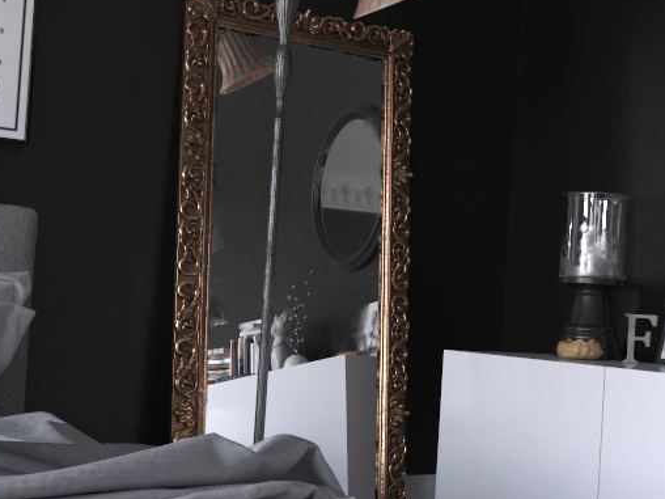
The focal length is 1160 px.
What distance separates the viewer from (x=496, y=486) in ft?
13.1

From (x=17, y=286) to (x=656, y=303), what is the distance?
2276mm

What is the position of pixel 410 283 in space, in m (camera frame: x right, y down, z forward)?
(0.33, 0.14, 4.92)

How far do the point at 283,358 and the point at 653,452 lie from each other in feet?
5.35

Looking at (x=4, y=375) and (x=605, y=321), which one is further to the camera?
(x=605, y=321)

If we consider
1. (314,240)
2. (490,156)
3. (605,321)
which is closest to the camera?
(605,321)

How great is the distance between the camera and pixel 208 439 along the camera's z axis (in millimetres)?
2062

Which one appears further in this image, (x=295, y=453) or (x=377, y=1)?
(x=377, y=1)

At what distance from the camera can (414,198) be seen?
4940 millimetres

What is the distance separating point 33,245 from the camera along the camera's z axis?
160 inches

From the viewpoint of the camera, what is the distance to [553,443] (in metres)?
3.74

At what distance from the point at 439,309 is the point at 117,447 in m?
2.88

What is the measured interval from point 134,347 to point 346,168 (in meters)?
1.09

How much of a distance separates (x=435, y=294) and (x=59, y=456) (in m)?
2.95

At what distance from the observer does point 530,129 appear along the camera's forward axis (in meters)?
5.08

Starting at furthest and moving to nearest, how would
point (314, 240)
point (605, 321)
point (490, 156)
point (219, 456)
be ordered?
point (490, 156)
point (314, 240)
point (605, 321)
point (219, 456)

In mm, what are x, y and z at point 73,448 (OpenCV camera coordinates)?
(-477, 371, 2218)

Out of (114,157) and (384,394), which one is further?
(384,394)

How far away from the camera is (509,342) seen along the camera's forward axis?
5.09 meters

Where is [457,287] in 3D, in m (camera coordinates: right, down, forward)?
(0.55, 0.17, 5.03)

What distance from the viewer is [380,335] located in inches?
185

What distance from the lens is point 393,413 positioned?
4.67 metres

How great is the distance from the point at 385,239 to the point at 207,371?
0.92 m
